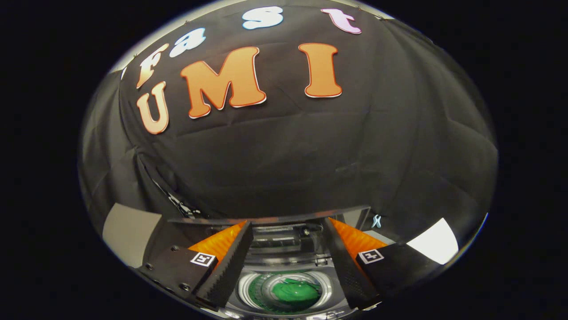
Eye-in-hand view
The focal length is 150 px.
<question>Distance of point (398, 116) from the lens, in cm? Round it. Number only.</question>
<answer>55</answer>
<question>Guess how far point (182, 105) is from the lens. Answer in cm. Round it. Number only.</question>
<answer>50</answer>
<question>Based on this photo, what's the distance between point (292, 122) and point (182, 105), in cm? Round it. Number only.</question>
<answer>54</answer>
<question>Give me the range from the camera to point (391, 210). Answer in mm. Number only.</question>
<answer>884</answer>
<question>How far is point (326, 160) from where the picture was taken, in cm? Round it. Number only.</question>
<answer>71</answer>
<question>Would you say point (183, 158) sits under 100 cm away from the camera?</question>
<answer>Yes.</answer>
